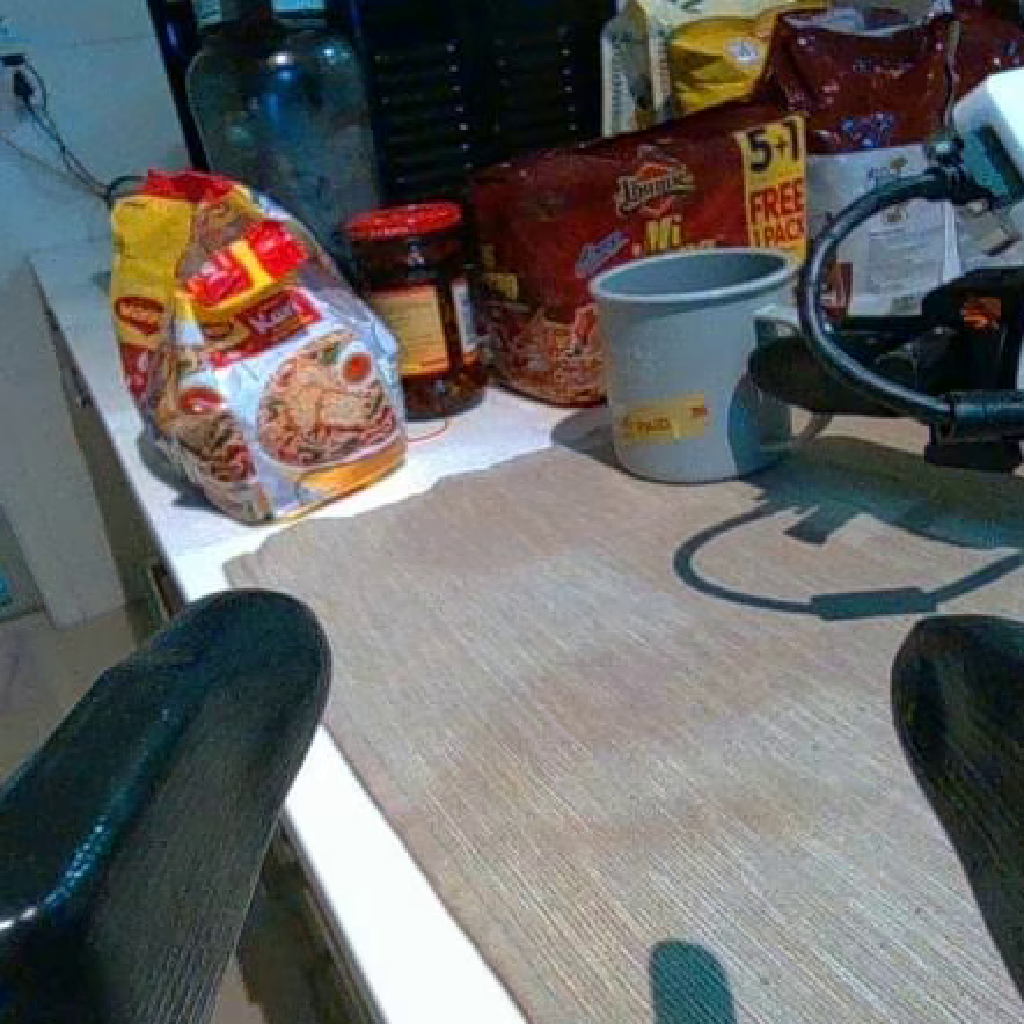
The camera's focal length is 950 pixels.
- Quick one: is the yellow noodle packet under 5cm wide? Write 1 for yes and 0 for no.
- 0
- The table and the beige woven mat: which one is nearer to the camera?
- the table
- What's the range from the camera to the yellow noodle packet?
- approximately 40.7cm
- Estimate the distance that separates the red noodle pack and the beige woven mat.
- approximately 32.6cm
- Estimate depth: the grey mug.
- approximately 36.3cm
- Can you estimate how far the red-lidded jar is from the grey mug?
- approximately 18.4cm
